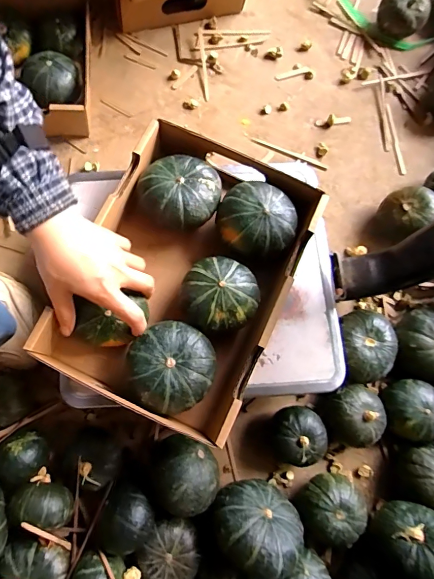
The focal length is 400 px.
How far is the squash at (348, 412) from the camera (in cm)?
51.3
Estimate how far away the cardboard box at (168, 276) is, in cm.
45.6
